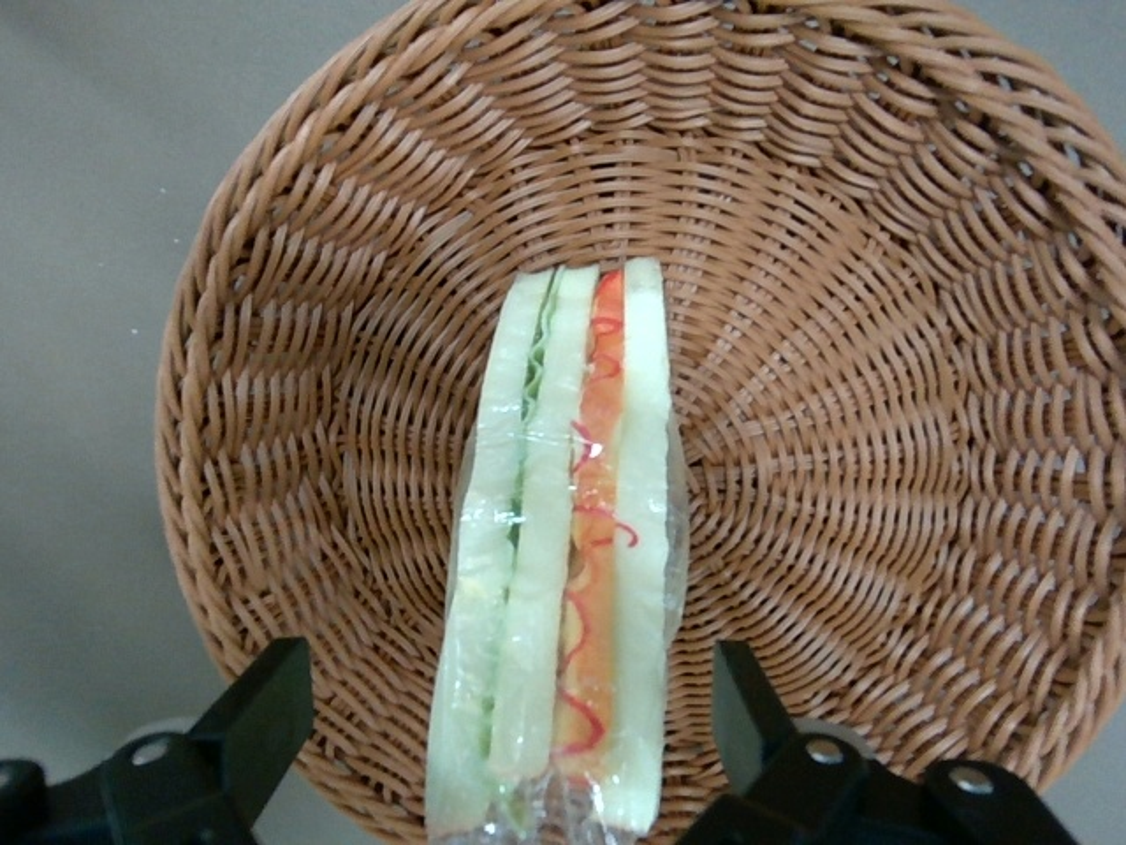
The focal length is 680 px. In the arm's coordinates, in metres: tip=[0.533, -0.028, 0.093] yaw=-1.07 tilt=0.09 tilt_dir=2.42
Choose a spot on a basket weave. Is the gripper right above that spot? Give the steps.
Basket weave: at (880, 440)
Spot straight below the gripper: (517, 650)
Error right in the picture ≈ 0.108 m
Error up in the picture ≈ 0.037 m
Picture right, in the arm's axes = (cos(yaw), sin(yaw)) = (cos(-1.07), sin(-1.07)) = (0.480, -0.877)
Picture up, in the arm's axes = (-sin(yaw), cos(yaw)) = (0.877, 0.480)
Move = error right · picture right + error up · picture up = 0.108 · (0.480, -0.877) + 0.037 · (0.877, 0.480) = (0.084, -0.077) m
Target = tip + move = (0.533, -0.028) + (0.084, -0.077) = (0.617, -0.105) m
Distance to move = √(0.084² + (-0.077)²) = 0.114 m
Lined up (within 0.02 m)? 0.114 ≥ 0.02, so no
